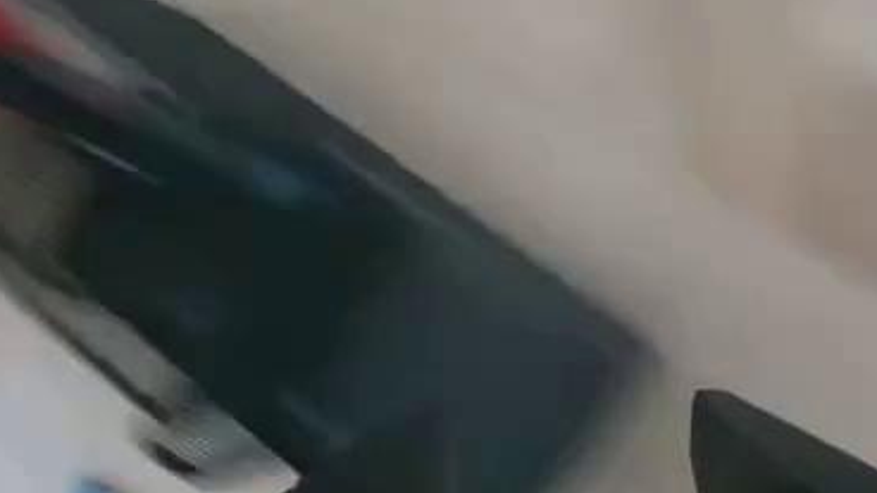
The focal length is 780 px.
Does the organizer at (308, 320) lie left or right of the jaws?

Going by the photo, left.

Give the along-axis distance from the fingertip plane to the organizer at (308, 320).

12.9 centimeters forward.

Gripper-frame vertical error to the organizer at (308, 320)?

It's 3.8 centimeters down.

